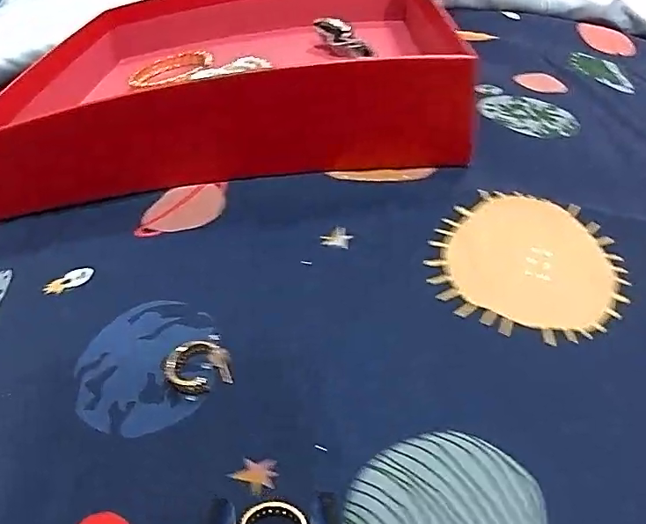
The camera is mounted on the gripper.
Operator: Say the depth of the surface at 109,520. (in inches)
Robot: 4.9
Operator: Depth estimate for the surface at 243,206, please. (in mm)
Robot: 221
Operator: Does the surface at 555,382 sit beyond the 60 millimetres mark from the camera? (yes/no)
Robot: Yes
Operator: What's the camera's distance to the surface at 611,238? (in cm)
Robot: 18.8
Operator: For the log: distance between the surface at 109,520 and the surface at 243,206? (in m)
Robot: 0.135
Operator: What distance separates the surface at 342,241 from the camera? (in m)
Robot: 0.198
